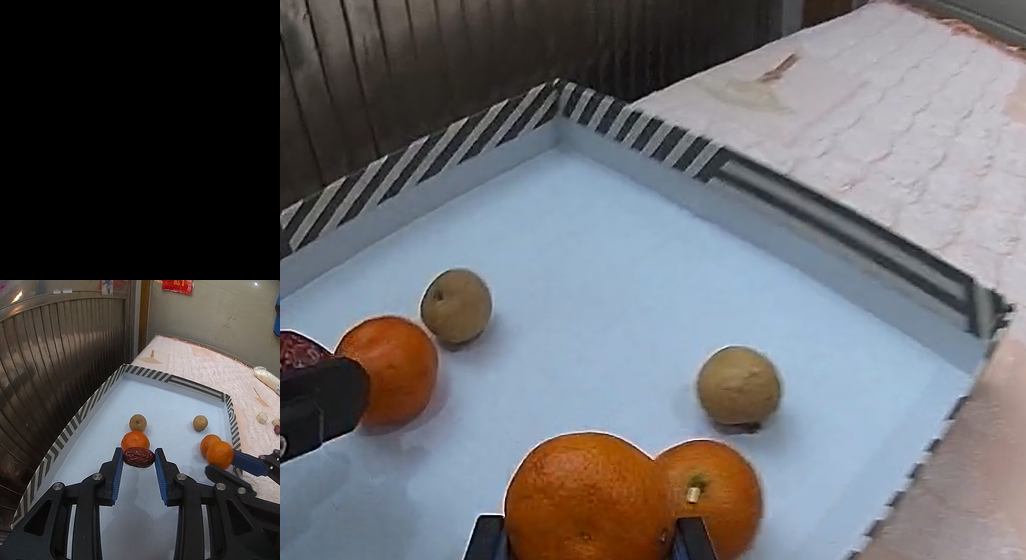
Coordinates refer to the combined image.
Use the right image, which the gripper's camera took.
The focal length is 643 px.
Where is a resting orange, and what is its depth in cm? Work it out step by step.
Location: (725, 490)
Opposite edges: (671, 448), (757, 533)
Size in the image = sqrt((757 - 671)**2 + (533 - 448)**2) = 121 px
Real size ~ 2.9 cm
Depth = focal length * real size / size in the image = 643 * 2.9 / 121 = 15.4 cm
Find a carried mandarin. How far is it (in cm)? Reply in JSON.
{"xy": [589, 516], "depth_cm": 10.8}
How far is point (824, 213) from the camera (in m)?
0.21
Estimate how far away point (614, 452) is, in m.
0.12
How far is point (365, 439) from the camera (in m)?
0.19
